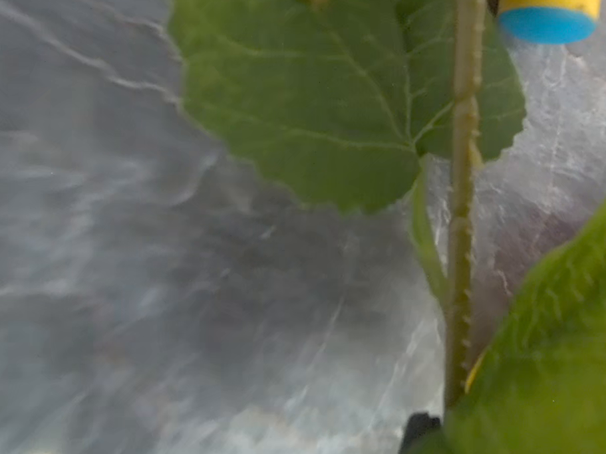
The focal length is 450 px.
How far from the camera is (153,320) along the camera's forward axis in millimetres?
106

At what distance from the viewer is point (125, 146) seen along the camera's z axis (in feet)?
0.324

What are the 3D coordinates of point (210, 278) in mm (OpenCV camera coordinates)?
(-18, 10, 107)

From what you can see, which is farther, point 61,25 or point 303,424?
point 303,424

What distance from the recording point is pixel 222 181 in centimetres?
10.4

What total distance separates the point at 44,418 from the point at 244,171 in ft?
0.183

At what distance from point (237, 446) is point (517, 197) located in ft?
0.307

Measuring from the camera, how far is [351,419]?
0.122 metres

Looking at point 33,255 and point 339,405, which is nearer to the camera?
point 33,255

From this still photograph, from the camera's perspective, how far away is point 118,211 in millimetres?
101

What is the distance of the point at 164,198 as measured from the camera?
102mm

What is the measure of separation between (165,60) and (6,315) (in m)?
0.051

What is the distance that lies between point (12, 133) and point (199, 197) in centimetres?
3.1

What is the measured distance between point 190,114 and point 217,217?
0.067ft

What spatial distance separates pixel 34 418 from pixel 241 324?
0.037 meters

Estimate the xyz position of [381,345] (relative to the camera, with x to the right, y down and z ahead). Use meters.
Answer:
(0.021, 0.029, 0.121)

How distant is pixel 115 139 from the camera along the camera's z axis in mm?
98

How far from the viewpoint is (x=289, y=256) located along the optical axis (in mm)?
110

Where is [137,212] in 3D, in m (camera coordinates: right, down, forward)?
(-0.030, -0.003, 0.102)

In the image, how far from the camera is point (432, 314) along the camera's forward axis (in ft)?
0.403

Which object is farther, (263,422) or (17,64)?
(263,422)
